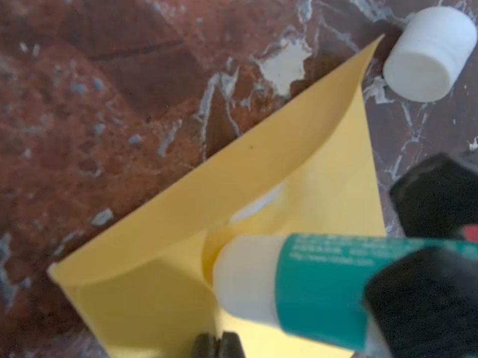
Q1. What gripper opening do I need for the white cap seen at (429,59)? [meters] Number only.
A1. 0.023

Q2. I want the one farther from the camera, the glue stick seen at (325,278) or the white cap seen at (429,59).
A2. white cap

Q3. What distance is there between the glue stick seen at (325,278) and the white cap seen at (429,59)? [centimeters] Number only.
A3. 8.5

